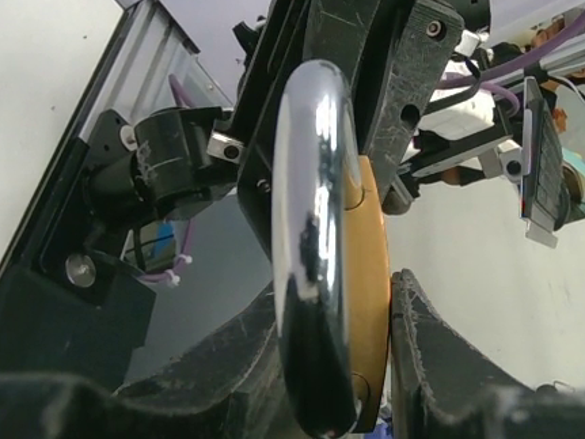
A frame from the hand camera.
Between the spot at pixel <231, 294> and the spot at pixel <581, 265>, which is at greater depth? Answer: spot at pixel <581, 265>
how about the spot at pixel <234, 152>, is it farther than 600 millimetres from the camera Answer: no
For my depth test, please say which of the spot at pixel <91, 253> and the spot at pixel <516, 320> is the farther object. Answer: spot at pixel <516, 320>
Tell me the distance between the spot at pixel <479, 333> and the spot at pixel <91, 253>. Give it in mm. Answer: 2279
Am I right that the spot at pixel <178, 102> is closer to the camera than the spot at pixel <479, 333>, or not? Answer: yes
